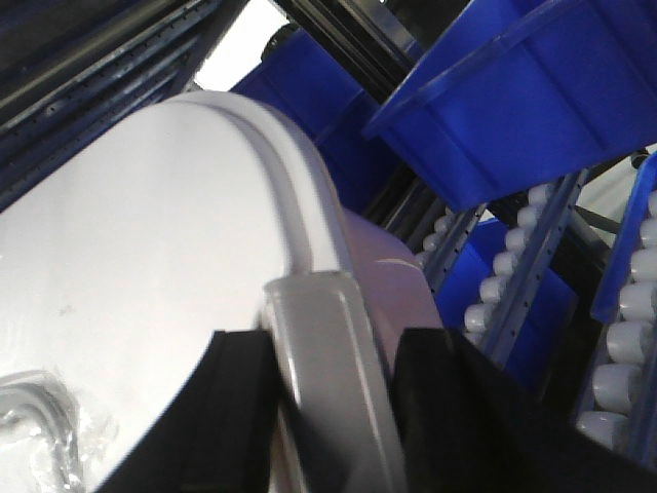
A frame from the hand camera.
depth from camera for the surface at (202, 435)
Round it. 8 centimetres
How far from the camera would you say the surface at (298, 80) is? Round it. 93 centimetres
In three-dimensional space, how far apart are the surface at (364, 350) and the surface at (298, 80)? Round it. 88 centimetres
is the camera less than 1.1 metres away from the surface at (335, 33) yes
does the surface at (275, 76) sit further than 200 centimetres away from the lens no
